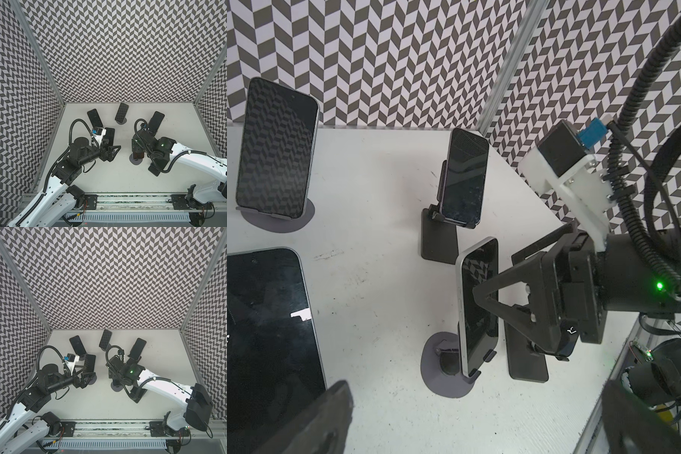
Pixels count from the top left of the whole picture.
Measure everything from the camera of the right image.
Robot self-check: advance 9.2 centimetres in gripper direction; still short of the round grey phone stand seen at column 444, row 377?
yes
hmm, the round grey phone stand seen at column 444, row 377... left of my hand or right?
left
